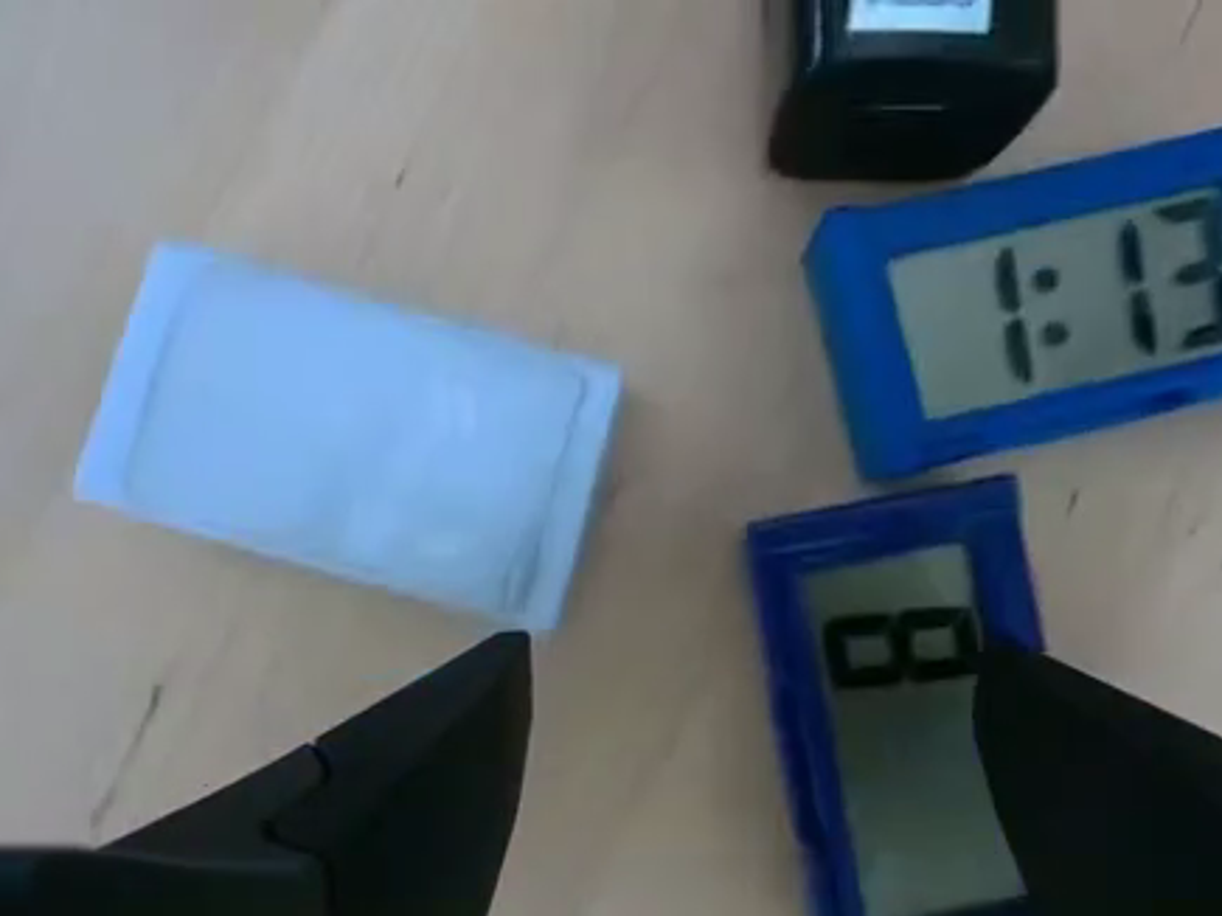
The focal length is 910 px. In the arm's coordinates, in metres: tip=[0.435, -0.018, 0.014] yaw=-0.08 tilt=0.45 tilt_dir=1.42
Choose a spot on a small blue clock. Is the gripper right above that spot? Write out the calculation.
Small blue clock: at (897, 737)
Going straight down, the gripper lands at: (735, 664)
Error right in the picture ≈ 0.020 m
Error up in the picture ≈ -0.008 m
Picture right, in the arm's axes = (cos(yaw), sin(yaw)) = (cos(-0.08), sin(-0.08)) = (0.997, -0.080)
Picture up, in the arm's axes = (-sin(yaw), cos(yaw)) = (0.080, 0.997)
Move = error right · picture right + error up · picture up = 0.020 · (0.997, -0.080) + (-0.008) · (0.080, 0.997) = (0.019, -0.010) m
Target = tip + move = (0.435, -0.018) + (0.019, -0.010) = (0.454, -0.028) m
Distance to move = √(0.019² + (-0.010)²) = 0.021 m
Lined up (within 0.02 m)? 0.021 ≥ 0.02, so no
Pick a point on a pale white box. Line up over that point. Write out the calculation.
Pale white box: at (344, 467)
Going straight down, the gripper lands at: (735, 664)
Error right in the picture ≈ -0.049 m
Error up in the picture ≈ 0.025 m
Picture right, in the arm's axes = (cos(yaw), sin(yaw)) = (cos(-0.08), sin(-0.08)) = (0.997, -0.080)
Picture up, in the arm's axes = (-sin(yaw), cos(yaw)) = (0.080, 0.997)
Move = error right · picture right + error up · picture up = -0.049 · (0.997, -0.080) + 0.025 · (0.080, 0.997) = (-0.047, 0.029) m
Target = tip + move = (0.435, -0.018) + (-0.047, 0.029) = (0.388, 0.011) m
Distance to move = √((-0.047)² + 0.029²) = 0.055 m
Lined up before moving (within 0.02 m)? 0.055 ≥ 0.02, so no
